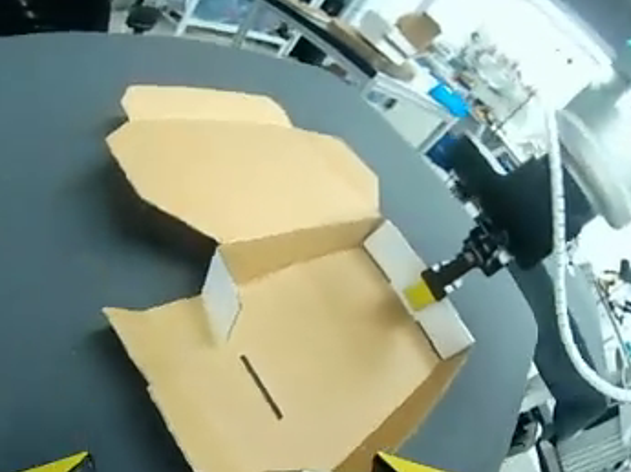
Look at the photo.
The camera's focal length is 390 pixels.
Prompt: If I'm looking through this camera, how far away is the half-folded cardboard box located at 288,335 (inches)? Roughly is fine.
Response: I'd say 10 inches.

Prompt: which one is more distant the point at 489,357 or the point at 315,284
Response: The farther one is the point at 489,357.

Prompt: Where along the depth axis is the point at 509,355, counting from the camera (inches)? Roughly is fine.
Response: The depth is 19 inches.

